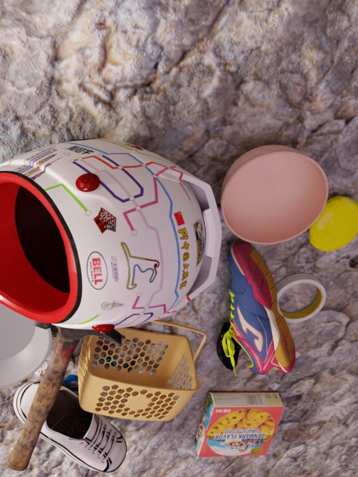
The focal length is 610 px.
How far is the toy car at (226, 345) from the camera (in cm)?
105.0
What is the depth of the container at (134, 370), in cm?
97.2
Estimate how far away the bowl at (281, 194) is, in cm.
86.5
